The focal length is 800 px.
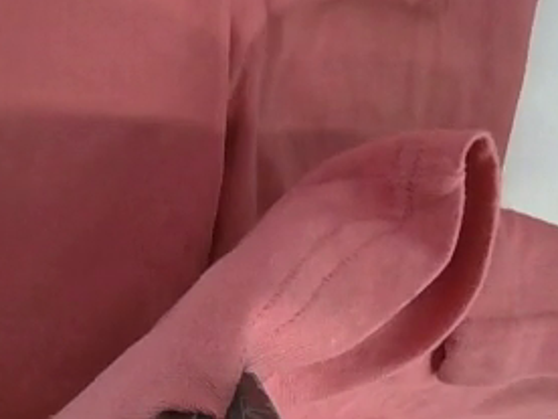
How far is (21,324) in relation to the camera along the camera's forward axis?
0.699ft

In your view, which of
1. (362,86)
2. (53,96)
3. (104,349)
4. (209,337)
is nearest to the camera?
(209,337)

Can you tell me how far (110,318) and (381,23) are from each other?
12.9cm

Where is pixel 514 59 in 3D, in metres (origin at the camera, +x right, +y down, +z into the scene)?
(0.087, -0.055, 0.311)

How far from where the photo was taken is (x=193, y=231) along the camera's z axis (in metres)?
0.240

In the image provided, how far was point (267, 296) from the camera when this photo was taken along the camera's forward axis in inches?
6.48

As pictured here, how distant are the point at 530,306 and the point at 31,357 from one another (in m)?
0.147

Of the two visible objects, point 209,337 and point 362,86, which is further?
point 362,86

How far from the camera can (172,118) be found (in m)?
0.227

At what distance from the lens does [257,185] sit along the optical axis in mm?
249

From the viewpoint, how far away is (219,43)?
0.758 ft

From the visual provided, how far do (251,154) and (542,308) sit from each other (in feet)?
0.324

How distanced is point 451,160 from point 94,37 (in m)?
0.095

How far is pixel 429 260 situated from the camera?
0.196 metres

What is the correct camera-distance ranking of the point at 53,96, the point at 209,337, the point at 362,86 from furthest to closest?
the point at 362,86 > the point at 53,96 > the point at 209,337

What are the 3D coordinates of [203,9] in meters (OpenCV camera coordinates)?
(-0.022, -0.055, 0.225)

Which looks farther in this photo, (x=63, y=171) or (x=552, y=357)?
(x=552, y=357)

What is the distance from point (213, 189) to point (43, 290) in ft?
0.195

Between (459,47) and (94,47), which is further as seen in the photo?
(459,47)

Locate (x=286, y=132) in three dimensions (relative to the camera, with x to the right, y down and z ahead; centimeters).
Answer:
(0.1, -2.3, 25.4)

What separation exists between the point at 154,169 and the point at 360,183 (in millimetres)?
63

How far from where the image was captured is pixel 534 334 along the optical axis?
0.243m

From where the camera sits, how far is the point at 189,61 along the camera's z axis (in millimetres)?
226
